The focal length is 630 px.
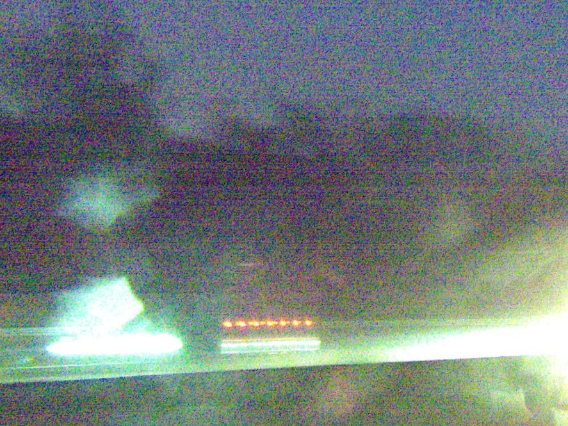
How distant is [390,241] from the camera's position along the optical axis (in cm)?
4174

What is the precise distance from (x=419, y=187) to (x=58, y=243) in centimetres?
2794

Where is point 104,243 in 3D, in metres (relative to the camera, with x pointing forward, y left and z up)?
(30.86, 7.99, -1.39)

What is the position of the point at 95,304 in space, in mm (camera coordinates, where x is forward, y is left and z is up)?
(26301, 7220, -3514)

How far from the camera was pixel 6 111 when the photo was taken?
39.9 metres

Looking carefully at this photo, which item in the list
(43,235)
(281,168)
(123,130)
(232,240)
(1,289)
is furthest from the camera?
(281,168)

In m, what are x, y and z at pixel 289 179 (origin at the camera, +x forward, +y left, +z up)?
(45.44, -0.49, 2.23)

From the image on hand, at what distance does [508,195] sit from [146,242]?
97.1 ft

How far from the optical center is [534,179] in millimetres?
52977

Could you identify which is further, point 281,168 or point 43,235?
point 281,168

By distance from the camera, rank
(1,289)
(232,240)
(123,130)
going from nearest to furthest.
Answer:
(1,289)
(232,240)
(123,130)

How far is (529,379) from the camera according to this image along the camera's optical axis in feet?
14.3

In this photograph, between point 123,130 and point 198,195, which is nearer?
point 198,195

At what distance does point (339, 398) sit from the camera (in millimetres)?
3818

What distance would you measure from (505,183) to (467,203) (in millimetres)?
4381

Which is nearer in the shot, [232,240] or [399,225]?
[232,240]

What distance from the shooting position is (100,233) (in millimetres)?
30702

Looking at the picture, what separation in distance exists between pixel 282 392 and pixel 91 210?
28850mm

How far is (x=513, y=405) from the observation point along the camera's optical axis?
4213mm

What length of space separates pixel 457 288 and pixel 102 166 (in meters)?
21.5

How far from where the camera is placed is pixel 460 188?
49.9 m

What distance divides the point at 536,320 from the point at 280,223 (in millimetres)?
15941

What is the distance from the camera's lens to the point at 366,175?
47.4 metres
